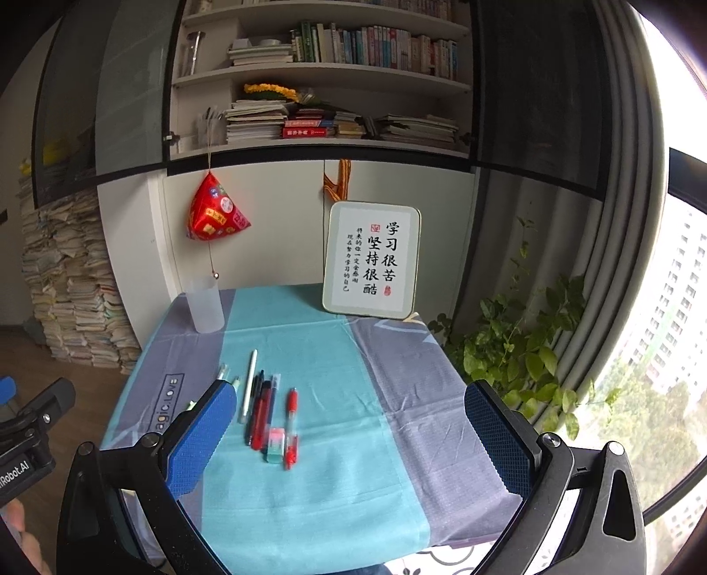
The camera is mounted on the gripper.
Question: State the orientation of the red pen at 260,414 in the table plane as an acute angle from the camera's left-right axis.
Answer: Around 85 degrees.

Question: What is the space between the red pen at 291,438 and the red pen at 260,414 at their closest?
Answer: Around 0.03 m.

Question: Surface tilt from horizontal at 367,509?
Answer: Around 0 degrees.

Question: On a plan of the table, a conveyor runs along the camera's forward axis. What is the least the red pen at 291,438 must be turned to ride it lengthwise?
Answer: Around 9 degrees.

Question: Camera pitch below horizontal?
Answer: Around 27 degrees.

